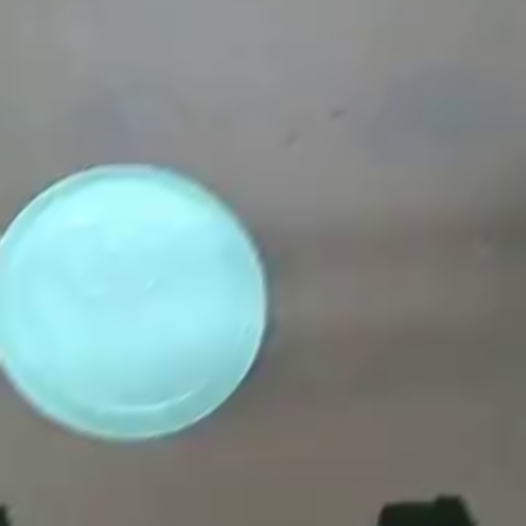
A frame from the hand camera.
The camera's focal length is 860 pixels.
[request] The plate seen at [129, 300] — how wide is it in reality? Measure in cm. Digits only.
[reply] 18.5
